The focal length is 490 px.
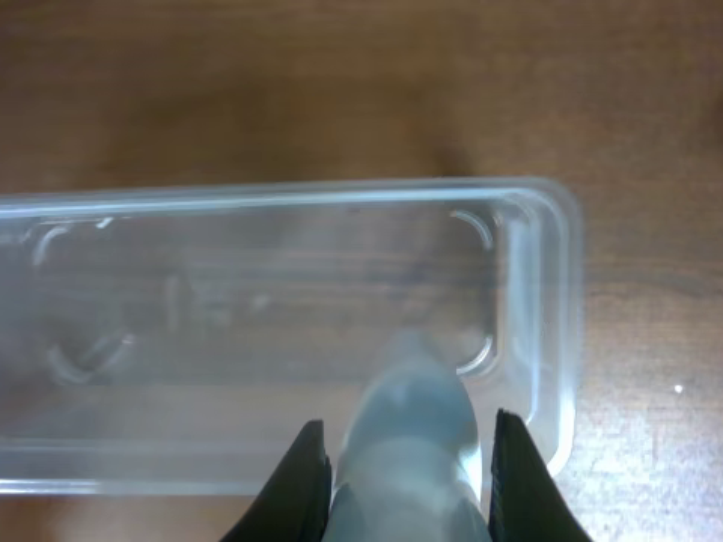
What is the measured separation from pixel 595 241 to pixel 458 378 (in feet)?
0.389

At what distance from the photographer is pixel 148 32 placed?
0.289 metres

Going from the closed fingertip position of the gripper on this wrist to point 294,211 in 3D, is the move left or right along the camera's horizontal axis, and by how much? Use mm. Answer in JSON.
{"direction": "left", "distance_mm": 44}

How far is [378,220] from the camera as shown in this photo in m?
0.296

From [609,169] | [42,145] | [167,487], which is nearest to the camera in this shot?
[167,487]

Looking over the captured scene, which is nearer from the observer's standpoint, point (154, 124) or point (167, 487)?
point (167, 487)

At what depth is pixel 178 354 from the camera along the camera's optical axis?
0.320 meters

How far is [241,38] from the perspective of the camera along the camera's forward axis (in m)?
0.285

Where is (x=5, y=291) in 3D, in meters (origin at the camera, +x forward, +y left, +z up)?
(0.322, 0.230, -0.013)

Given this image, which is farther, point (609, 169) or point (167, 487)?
point (609, 169)

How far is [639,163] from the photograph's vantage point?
0.279 m

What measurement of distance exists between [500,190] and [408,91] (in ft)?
0.390

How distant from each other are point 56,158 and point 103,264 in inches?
2.75

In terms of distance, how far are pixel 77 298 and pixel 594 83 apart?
1.124 ft

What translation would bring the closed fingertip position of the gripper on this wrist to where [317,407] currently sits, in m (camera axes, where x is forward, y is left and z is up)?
(0.224, 0.032, -0.054)

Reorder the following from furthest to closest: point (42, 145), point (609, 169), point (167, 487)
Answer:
point (42, 145)
point (609, 169)
point (167, 487)

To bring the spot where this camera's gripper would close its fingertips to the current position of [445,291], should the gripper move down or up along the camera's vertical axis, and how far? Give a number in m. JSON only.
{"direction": "up", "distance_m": 0.022}

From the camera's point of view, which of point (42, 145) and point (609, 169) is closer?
point (609, 169)

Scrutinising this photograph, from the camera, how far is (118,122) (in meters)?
0.299

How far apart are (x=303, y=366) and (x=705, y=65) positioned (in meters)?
0.296

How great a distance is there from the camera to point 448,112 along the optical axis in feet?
0.926

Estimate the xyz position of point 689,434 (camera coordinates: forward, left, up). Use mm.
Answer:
(303, -210, -105)

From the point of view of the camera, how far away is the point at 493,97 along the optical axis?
27.9 cm

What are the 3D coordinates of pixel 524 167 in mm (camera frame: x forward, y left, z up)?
(284, -97, 61)

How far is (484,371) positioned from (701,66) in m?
0.217

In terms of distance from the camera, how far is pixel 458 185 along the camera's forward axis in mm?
196

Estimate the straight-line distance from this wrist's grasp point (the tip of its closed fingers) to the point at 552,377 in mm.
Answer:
150
